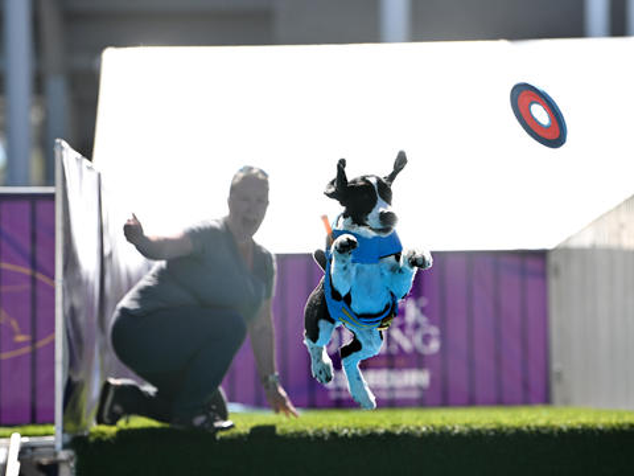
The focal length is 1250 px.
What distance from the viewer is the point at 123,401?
10.5 m

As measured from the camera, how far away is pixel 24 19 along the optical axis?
20063mm

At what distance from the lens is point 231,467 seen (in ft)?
32.6

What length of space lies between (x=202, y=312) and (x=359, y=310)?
6.43 m

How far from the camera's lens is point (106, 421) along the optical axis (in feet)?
34.2

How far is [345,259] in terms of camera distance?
13.1ft

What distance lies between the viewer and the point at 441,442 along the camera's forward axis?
10.0 m

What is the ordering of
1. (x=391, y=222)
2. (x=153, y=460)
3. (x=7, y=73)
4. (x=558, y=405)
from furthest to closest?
(x=7, y=73) > (x=558, y=405) > (x=153, y=460) > (x=391, y=222)

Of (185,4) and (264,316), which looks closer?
(264,316)

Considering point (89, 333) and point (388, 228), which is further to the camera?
point (89, 333)

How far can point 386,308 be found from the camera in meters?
4.10

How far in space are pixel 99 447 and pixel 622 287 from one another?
204 inches

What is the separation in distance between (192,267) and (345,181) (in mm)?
6560

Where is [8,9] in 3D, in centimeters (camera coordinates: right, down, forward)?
(-495, -366, 2003)

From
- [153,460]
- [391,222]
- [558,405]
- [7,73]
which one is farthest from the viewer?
[7,73]

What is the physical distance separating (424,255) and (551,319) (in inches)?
405

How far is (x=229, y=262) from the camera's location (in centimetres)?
1037

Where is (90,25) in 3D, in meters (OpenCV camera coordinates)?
(-4.28, -4.01, 23.58)

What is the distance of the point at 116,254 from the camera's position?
1095cm

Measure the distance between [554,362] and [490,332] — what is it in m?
0.84

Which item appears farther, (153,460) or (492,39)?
(492,39)

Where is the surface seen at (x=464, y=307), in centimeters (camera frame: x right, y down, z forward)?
(162, 76, 1368)

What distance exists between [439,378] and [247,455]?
4155 millimetres
